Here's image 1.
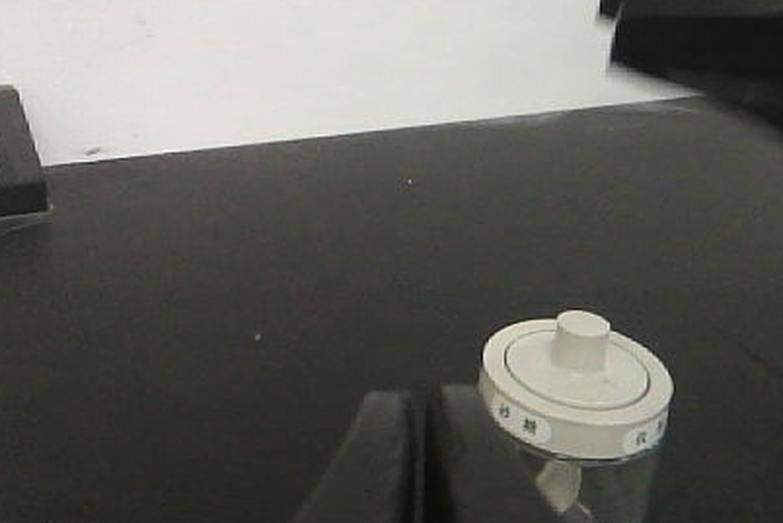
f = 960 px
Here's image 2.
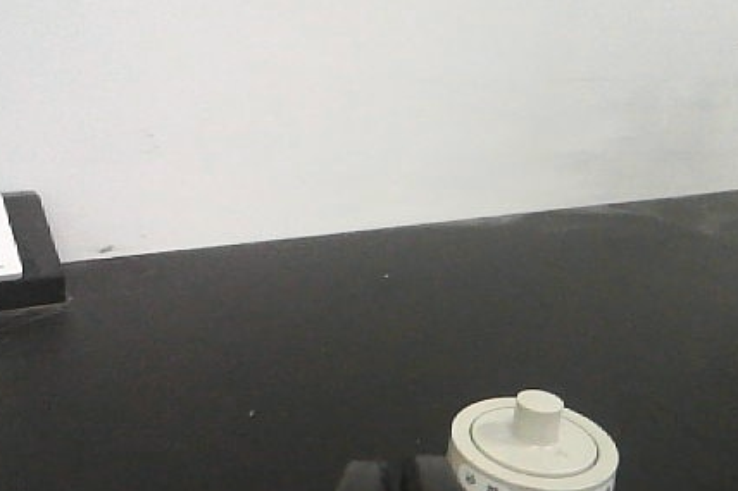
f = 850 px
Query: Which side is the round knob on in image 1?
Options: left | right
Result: right
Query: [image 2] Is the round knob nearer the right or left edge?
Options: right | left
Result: right
